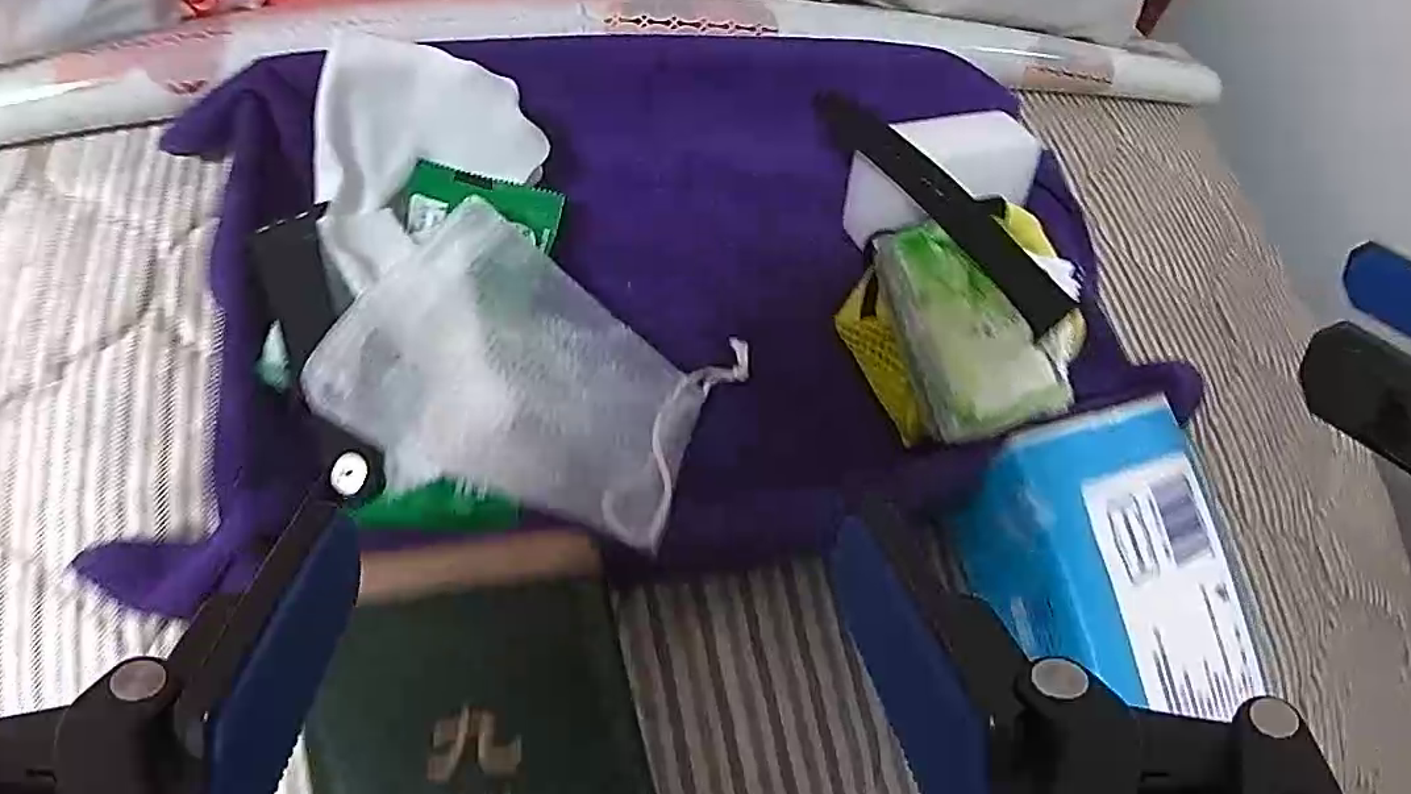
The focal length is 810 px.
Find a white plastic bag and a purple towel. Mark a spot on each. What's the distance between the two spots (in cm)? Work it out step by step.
White plastic bag: at (482, 369), depth: about 24.0 cm
Purple towel: at (694, 167), depth: about 34.0 cm
Gap across the image: about 10.8 cm
Depth gap = 34.0 - 24.0 = 10.0 cm
Straight-line distance = sqrt(gap across the image^2 + depth gap^2) = sqrt(10.8^2 + 10.0^2) = 14.7 cm
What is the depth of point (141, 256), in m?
0.283
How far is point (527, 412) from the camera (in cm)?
23.4
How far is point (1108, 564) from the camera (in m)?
0.207
